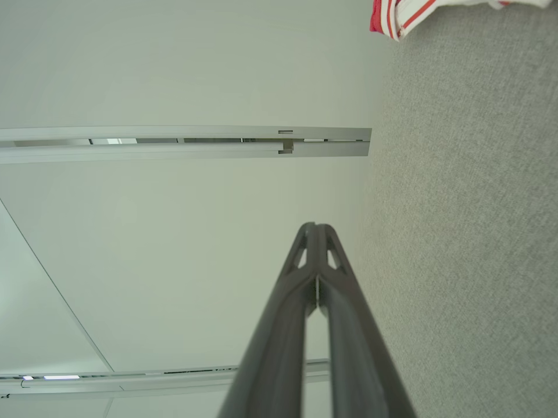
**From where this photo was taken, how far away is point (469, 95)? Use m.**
0.173 metres.

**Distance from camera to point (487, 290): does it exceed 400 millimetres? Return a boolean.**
False

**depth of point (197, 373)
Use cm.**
103.5 centimetres.

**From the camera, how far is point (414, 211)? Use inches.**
10.0 inches.

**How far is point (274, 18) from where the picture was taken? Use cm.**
49.3 centimetres.

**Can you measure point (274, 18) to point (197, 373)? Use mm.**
1096 millimetres.

